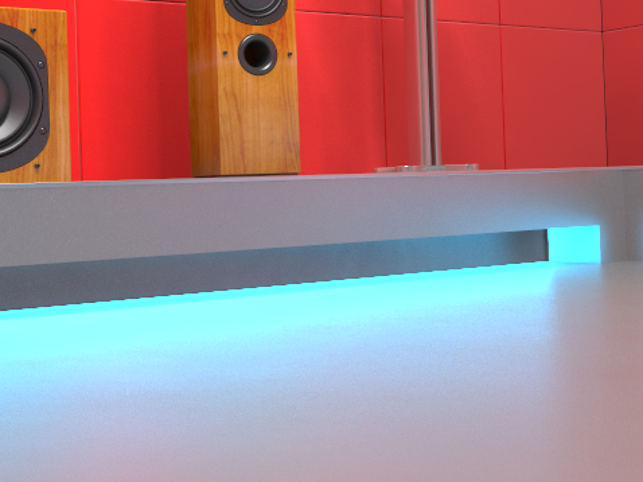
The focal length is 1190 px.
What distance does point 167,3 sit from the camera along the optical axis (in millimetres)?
3279

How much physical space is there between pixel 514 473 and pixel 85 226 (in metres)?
1.53

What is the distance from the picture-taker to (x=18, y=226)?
225cm

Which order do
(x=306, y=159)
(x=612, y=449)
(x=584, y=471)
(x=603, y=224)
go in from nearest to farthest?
(x=584, y=471)
(x=612, y=449)
(x=603, y=224)
(x=306, y=159)

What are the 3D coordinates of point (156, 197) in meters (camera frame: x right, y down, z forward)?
(-0.33, -0.09, 2.41)

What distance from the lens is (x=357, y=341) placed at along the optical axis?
1.76 m

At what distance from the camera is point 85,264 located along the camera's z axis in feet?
8.33

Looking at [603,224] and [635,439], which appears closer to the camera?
[635,439]

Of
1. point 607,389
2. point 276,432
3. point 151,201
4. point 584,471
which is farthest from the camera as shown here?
point 151,201

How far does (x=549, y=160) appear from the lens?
13.4ft

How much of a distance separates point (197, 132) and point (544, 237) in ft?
3.32

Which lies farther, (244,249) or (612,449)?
(244,249)

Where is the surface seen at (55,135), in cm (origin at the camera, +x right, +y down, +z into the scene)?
(-55, -22, 247)

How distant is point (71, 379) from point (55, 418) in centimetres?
26

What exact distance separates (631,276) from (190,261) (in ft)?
3.25

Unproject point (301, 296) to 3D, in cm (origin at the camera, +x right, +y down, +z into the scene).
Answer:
(-4, 11, 249)

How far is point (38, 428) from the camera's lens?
1198 millimetres

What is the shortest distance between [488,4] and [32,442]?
3076 millimetres

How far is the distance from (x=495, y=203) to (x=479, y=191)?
0.06m

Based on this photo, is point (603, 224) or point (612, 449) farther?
point (603, 224)

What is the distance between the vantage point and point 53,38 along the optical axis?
2.46 metres

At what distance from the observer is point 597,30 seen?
13.9 ft

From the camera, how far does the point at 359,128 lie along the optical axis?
3648mm
